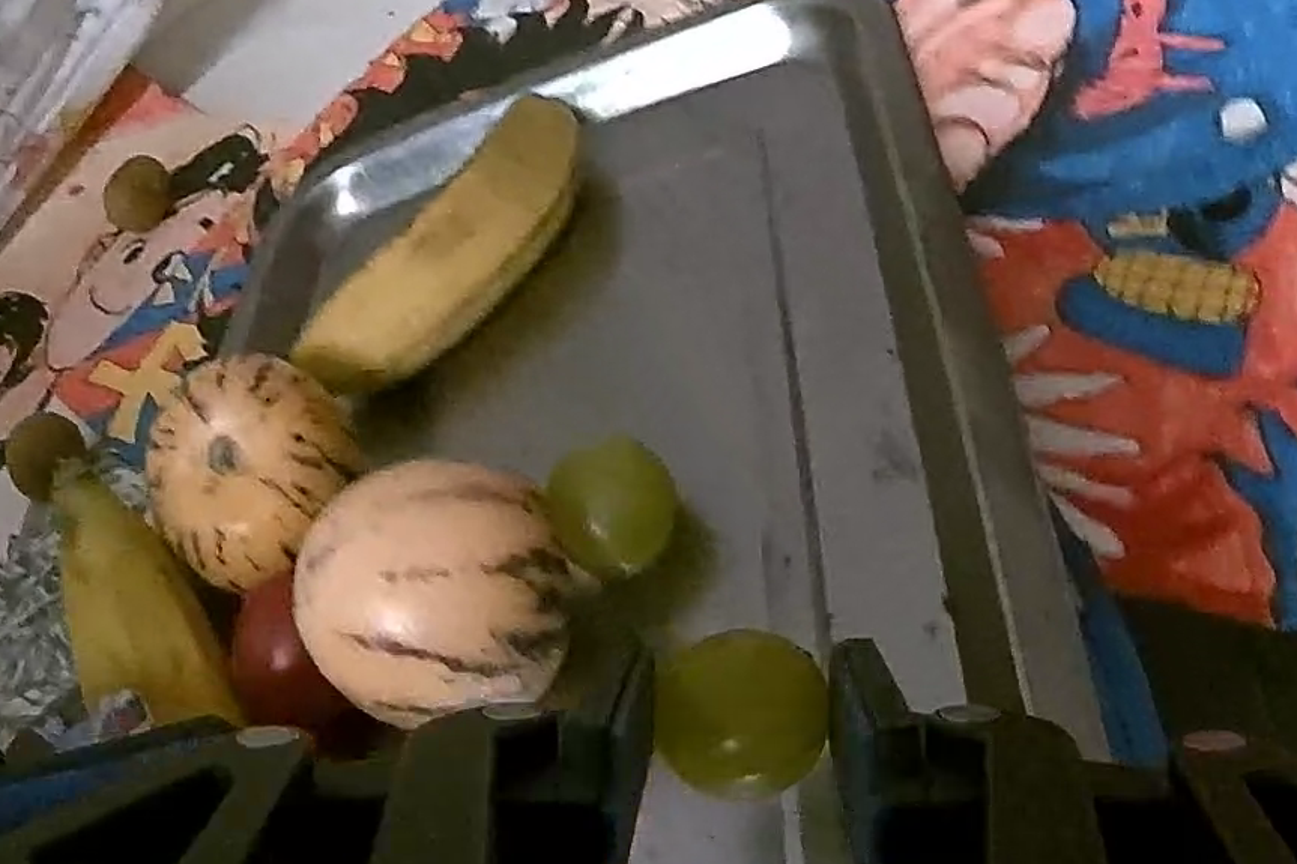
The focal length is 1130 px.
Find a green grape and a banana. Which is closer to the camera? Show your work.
Green grape: pixel (738, 712), depth ~ 13.0 cm
Banana: pixel (451, 248), depth ~ 26.9 cm
Compare the depths: 13.0 < 26.9
Answer: green grape
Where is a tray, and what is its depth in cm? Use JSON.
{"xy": [848, 323], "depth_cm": 24.1}
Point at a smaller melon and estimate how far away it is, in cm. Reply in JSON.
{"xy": [251, 474], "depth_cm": 21.9}
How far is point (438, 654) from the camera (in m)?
0.178
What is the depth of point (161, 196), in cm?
38.7
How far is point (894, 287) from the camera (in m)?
0.238
